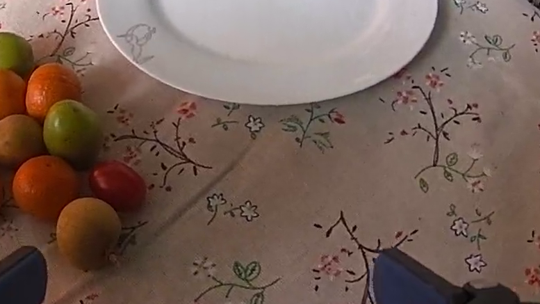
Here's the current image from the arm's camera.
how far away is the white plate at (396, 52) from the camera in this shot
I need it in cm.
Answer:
Roughly 26 cm.
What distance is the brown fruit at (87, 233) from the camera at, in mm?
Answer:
About 198 mm.
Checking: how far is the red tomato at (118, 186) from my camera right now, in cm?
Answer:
The depth is 22 cm.
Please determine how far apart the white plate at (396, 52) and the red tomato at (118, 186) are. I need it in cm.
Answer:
About 15 cm apart.
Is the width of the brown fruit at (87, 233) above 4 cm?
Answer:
Nope
